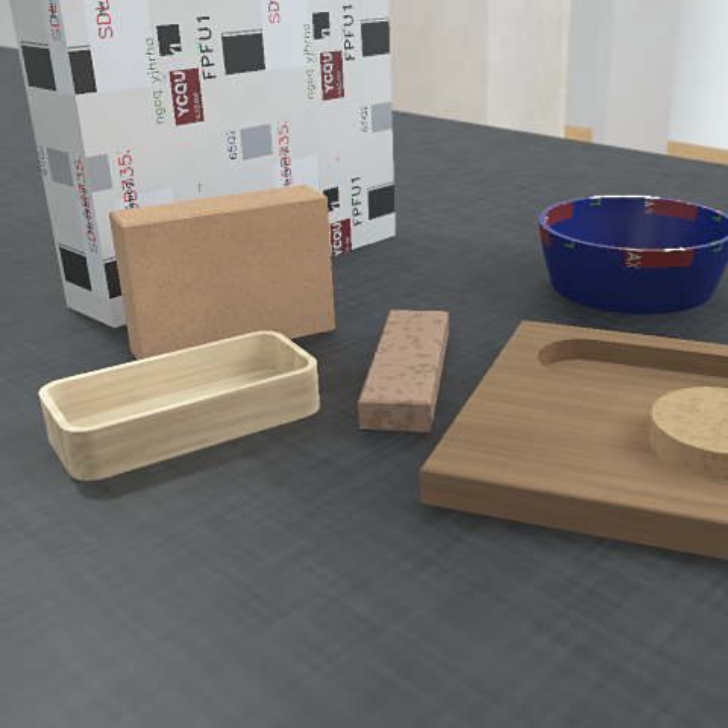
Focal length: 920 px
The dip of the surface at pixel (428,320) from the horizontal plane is 0°.
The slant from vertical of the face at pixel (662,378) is 90°.
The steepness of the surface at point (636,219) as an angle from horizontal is 78°.
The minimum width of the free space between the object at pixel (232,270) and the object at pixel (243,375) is 2cm.
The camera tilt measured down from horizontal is 25°.
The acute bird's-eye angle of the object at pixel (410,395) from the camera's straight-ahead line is 10°.
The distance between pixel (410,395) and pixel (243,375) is 7cm.
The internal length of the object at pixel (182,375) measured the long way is 7cm.
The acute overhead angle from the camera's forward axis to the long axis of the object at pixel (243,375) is 61°.
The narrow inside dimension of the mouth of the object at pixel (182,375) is 3cm.
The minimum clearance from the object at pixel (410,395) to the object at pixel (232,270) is 2cm.
